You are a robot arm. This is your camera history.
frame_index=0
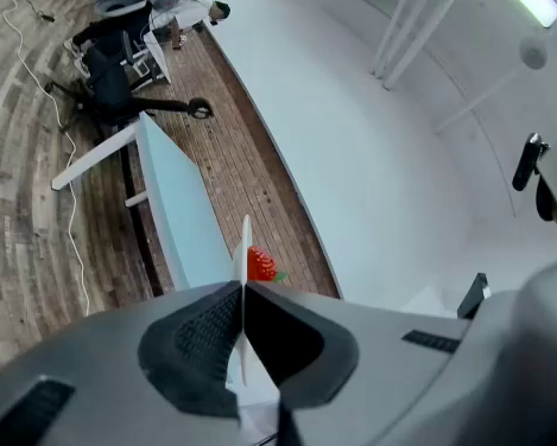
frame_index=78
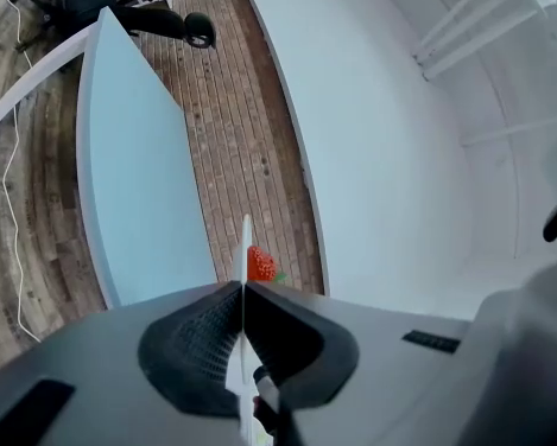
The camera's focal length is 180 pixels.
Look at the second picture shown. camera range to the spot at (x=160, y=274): 0.43 m
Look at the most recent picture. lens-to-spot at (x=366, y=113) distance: 1.00 m
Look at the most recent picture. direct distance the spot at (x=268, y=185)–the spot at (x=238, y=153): 0.27 m
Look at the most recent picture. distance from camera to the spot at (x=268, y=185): 1.07 m
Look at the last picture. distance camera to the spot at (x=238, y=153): 1.00 m
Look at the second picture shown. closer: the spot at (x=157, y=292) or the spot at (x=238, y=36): the spot at (x=157, y=292)
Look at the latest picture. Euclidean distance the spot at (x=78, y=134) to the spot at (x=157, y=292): 0.42 m
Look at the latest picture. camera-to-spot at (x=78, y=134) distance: 0.19 m
